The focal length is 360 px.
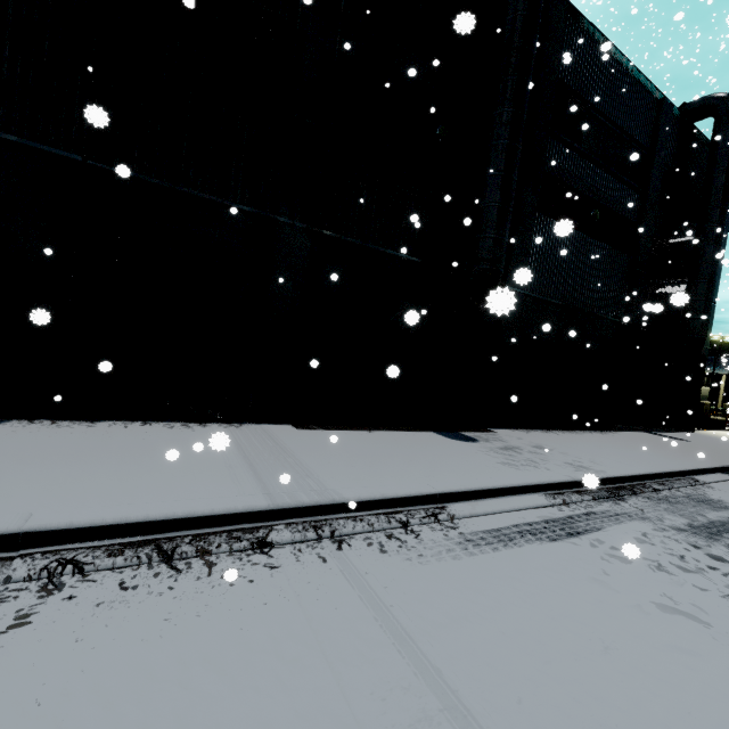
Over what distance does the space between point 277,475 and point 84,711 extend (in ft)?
11.3

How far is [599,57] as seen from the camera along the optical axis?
14.0 metres

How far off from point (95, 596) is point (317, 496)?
8.11 ft

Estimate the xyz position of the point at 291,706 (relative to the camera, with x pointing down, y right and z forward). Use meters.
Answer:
(2.19, -0.47, 2.33)

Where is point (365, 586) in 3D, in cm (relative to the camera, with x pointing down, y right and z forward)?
(221, 1, 363)

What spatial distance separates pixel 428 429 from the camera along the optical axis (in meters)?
10.9

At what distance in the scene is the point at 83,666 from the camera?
240 centimetres

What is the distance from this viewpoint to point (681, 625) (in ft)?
12.1

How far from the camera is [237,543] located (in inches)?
155

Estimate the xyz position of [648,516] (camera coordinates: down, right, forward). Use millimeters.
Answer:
(2832, 5293, 6789)

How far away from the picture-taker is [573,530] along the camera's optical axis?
224 inches

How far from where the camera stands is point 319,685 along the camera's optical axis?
2.50m

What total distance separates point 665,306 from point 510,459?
16010mm

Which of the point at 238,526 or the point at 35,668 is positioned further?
the point at 238,526

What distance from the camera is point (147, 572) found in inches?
134

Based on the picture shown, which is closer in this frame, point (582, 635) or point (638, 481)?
point (582, 635)

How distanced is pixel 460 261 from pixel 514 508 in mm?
7952

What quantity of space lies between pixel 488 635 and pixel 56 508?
443cm

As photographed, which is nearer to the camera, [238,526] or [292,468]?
[238,526]

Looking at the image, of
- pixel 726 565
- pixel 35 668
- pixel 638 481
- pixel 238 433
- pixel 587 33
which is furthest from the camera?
pixel 587 33

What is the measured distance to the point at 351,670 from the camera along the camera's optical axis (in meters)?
2.65

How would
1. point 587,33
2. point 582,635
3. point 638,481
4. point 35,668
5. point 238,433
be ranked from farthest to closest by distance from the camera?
point 587,33, point 638,481, point 238,433, point 582,635, point 35,668

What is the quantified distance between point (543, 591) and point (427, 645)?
5.66 ft
